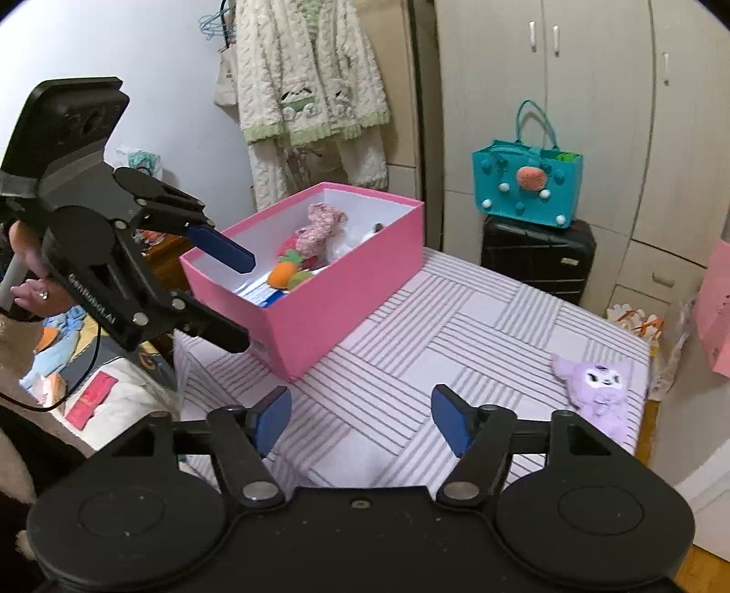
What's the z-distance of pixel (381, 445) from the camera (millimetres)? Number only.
298
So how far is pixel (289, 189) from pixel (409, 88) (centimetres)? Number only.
58.9
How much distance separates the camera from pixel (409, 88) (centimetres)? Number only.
104.1
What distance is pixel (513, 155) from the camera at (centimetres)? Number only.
75.7
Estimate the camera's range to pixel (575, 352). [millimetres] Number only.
353
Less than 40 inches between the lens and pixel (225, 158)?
No.
